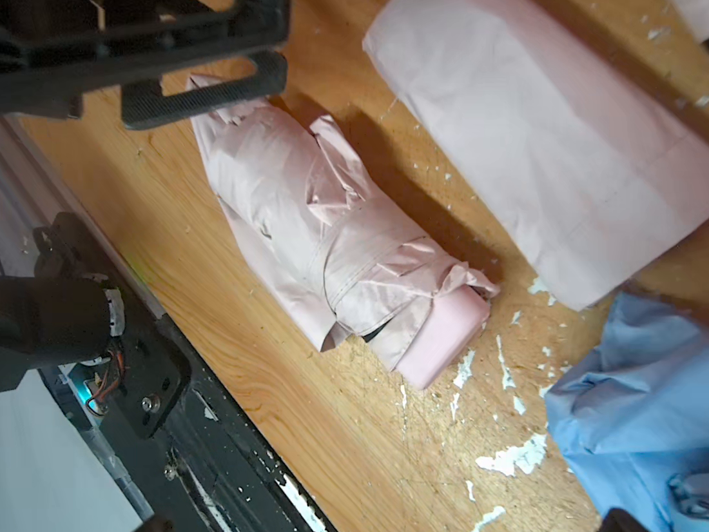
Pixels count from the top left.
The picture puts the bare pink umbrella at (339, 232) at a depth of 0.218 metres.
Relative to the camera, the surface at (682, 233) sits at a depth of 0.158 metres.
The bare pink umbrella at (339, 232) lies at a distance from the surface at (517, 502) of about 0.159 metres.
From the surface at (612, 80) to the surface at (580, 336) it is 0.108 metres.
The distance between the camera and the surface at (592, 227) comes out to 0.178 metres.
The surface at (580, 336) has a depth from the camera of 0.204 metres.
